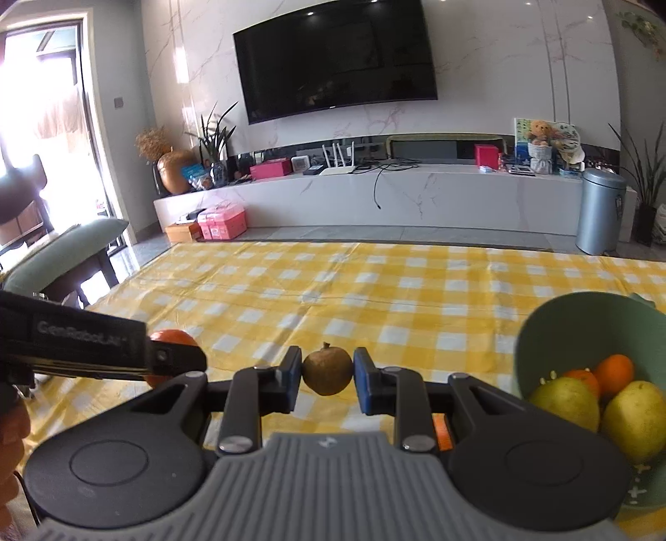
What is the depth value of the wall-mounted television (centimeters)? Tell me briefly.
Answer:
That's 146.2 cm.
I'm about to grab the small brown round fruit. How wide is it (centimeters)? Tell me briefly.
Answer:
About 2.2 cm, judging by the image.
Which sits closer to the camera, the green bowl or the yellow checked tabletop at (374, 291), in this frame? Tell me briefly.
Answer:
I'd say the green bowl.
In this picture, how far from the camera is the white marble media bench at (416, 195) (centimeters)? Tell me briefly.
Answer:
Estimated at 154.2 cm.
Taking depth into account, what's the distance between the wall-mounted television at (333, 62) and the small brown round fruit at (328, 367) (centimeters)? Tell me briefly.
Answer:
Straight line: 184.6 cm.
